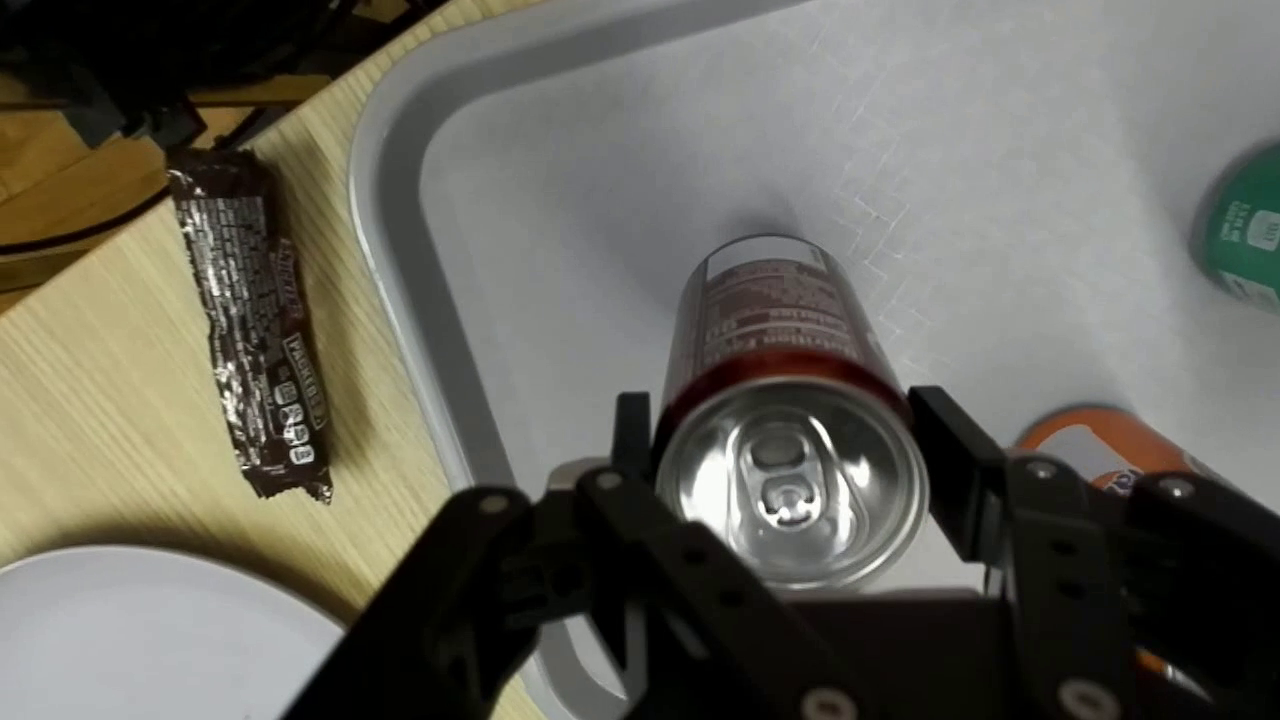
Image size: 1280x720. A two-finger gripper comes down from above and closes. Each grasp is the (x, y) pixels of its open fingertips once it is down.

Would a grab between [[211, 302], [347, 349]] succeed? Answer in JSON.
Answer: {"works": true}

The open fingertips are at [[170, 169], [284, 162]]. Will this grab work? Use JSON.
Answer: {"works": false, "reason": "off_balance"}

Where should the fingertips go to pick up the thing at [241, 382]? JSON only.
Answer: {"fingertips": [[209, 424], [382, 389]]}

